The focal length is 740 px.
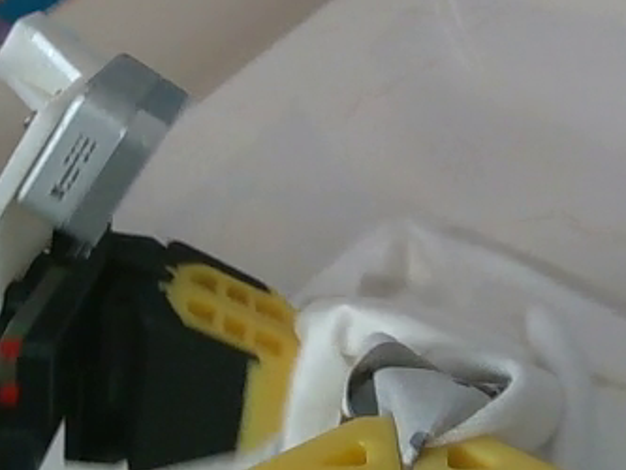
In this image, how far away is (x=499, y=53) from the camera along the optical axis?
0.55 meters

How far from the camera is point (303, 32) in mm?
726

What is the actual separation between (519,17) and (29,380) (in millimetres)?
490

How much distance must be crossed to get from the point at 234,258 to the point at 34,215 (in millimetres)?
331

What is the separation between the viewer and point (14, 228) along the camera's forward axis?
0.21 metres

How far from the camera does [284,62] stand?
703mm

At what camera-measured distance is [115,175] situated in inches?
8.08

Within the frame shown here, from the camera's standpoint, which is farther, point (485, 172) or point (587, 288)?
point (485, 172)

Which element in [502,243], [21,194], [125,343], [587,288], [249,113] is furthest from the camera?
[249,113]

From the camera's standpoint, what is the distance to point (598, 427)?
325mm

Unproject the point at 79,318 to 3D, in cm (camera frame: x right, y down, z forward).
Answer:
(-6.5, 2.3, 21.8)

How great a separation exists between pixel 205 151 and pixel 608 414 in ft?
1.42

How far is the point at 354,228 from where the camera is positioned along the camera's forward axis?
0.50 metres

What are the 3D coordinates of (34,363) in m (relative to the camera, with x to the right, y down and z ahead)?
(-0.070, 0.032, 0.199)

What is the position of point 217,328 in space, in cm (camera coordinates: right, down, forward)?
(-2.8, 2.8, 23.1)

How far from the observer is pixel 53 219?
0.21 m

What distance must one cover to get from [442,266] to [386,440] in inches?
14.14

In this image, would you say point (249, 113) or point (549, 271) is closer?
point (549, 271)

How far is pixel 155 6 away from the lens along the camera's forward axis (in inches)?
29.43

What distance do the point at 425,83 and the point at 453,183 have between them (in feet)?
0.41

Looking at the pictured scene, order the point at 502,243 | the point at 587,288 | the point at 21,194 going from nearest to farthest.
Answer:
1. the point at 21,194
2. the point at 587,288
3. the point at 502,243

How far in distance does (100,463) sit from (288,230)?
29.9 centimetres

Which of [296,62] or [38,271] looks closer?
[38,271]
